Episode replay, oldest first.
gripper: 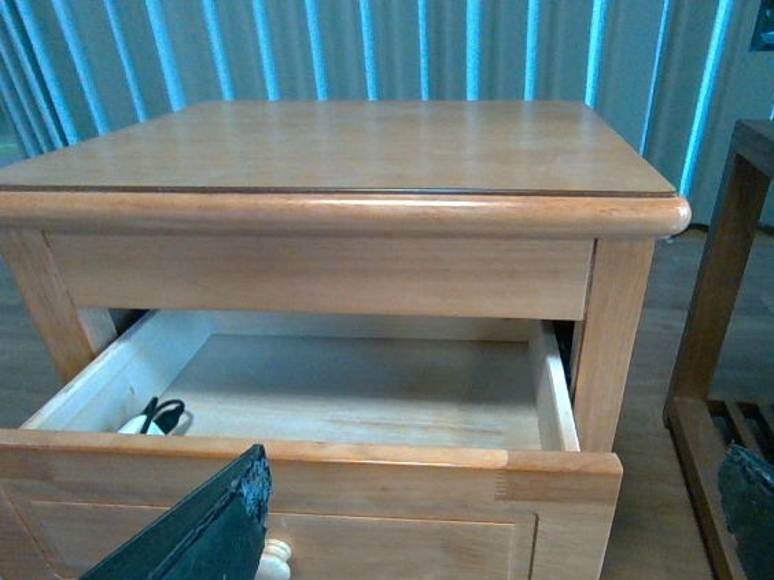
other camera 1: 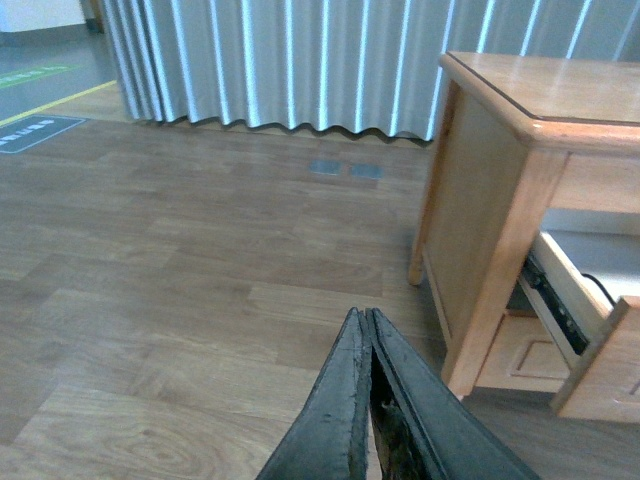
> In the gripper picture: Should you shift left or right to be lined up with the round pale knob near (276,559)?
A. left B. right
A
